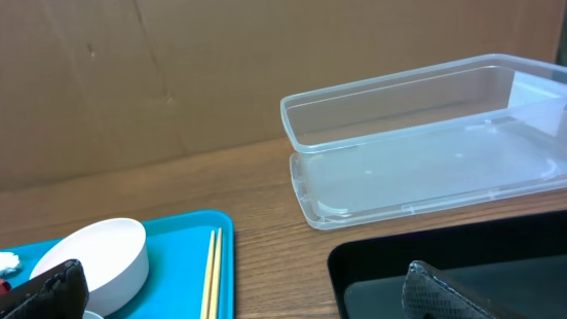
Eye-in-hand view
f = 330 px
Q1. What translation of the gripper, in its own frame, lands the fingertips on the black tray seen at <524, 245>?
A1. Right: 24.0cm; down: 11.6cm; forward: 15.6cm.

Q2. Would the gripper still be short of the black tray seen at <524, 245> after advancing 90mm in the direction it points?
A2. Yes.

